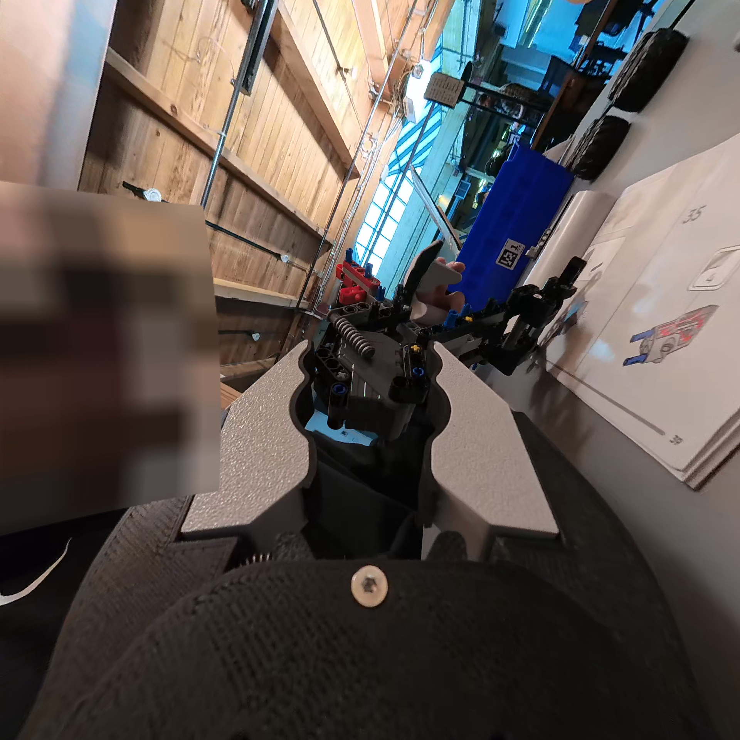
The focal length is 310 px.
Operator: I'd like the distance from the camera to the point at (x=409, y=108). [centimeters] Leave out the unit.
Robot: 476.6
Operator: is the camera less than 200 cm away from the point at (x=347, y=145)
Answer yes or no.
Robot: no
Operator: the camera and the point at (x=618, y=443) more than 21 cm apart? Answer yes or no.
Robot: no
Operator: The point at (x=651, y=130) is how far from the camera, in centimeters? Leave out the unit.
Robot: 24.3
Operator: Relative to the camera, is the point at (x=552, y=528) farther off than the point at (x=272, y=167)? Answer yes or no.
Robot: no
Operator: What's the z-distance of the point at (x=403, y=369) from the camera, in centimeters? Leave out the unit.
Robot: 14.1
